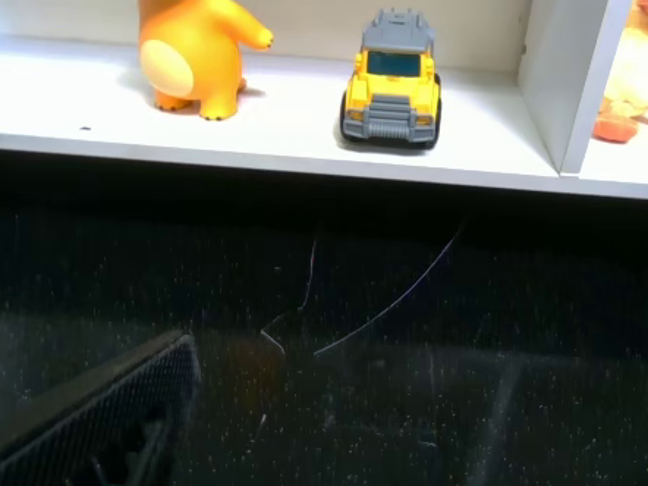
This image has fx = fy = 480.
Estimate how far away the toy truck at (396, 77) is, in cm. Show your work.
Real size ~ 5.2 cm
Opposite edges: (355, 73), (441, 82)
Apparent size = sqrt((441 - 355)**2 + (82 - 73)**2) = 86 px
Distance = focal length * real size / apparent size = 480 * 5.2 / 86 = 29.0 cm
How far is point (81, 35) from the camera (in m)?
0.457
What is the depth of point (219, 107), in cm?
32.7
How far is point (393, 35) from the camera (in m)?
0.285
